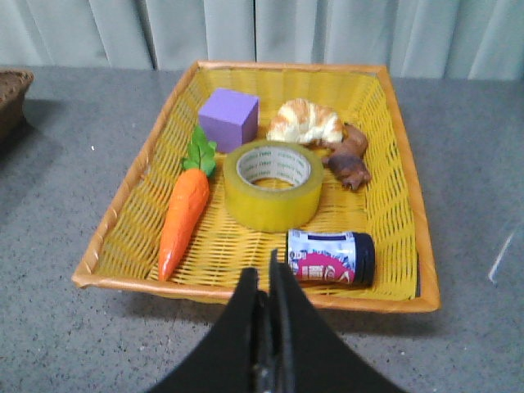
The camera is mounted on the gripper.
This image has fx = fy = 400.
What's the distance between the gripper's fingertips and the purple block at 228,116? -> 0.400 metres
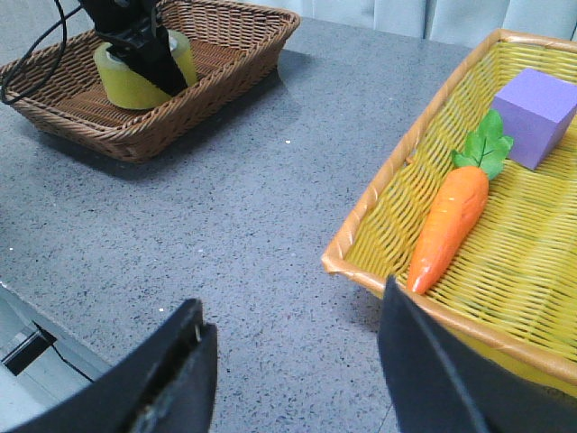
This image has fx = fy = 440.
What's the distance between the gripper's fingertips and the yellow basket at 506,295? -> 0.266 metres
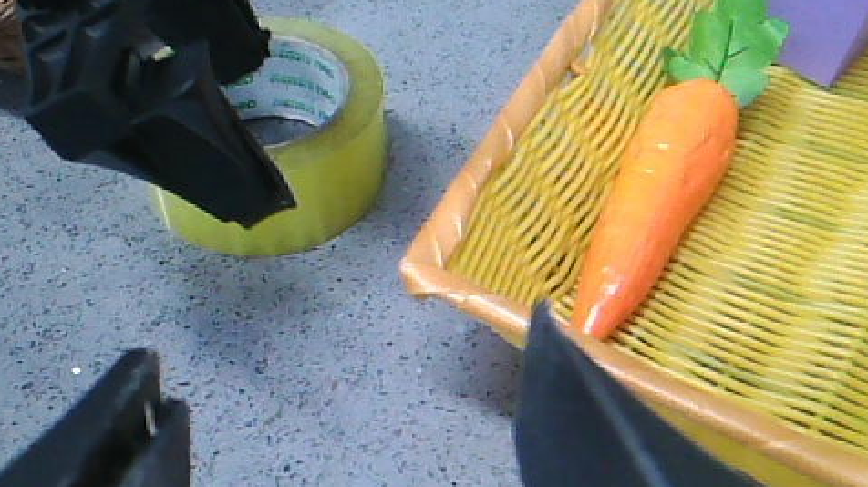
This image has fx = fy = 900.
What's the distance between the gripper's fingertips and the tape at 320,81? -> 0.310 metres
